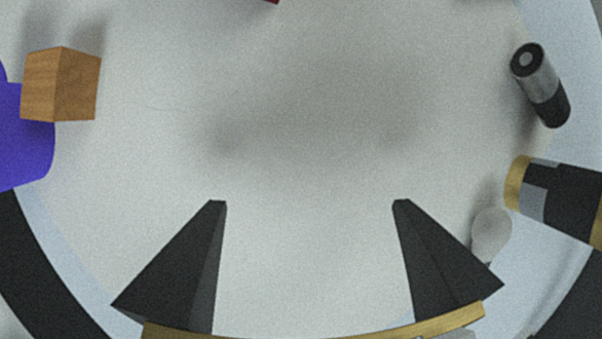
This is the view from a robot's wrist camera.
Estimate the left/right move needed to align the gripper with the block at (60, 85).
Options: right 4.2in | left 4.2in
left 4.2in

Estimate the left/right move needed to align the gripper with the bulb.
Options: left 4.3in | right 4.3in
right 4.3in

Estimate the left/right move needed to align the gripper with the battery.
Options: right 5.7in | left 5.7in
right 5.7in

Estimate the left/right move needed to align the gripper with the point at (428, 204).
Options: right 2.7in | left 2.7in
right 2.7in

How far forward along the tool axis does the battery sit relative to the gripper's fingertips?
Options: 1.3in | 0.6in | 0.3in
1.3in

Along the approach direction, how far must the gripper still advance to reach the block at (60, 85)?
0.5in

